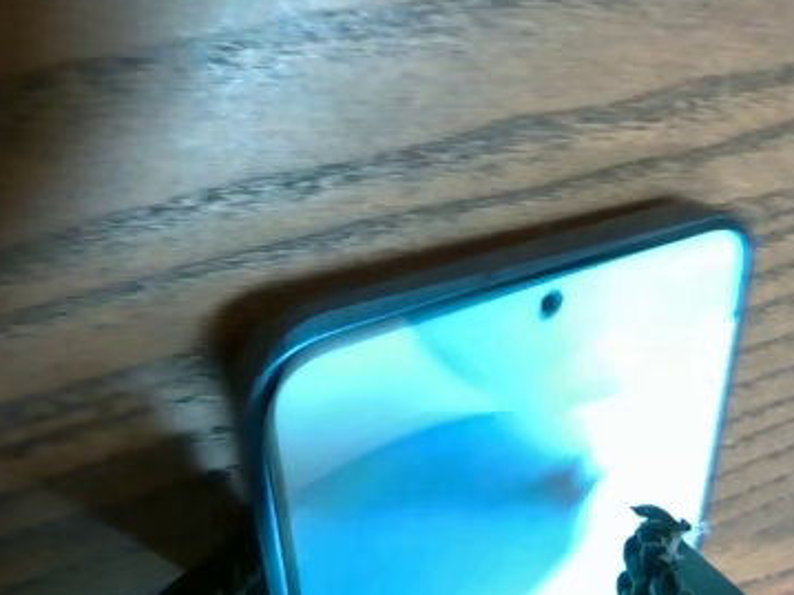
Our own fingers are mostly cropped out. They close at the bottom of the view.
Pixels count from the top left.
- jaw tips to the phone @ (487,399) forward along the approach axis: 0.8cm
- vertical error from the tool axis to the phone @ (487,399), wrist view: Up by 2.2cm
